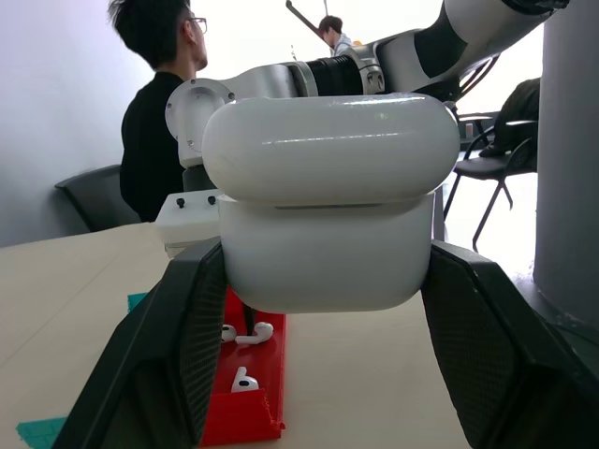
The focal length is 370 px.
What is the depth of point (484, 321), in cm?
6.5
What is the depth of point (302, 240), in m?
0.084
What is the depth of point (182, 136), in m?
0.255
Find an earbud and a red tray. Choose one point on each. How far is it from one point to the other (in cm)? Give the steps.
Earbud: at (263, 329), depth ≈ 30.5 cm
Red tray: at (248, 416), depth ≈ 21.4 cm
Difference across the image ≈ 2.6 cm
Depth difference = 30.5 − 21.4 = 9.1 cm
Straight-line distance = √(difference across the image² + depth difference²) = √(2.6² + 9.1²) = 9.5 cm
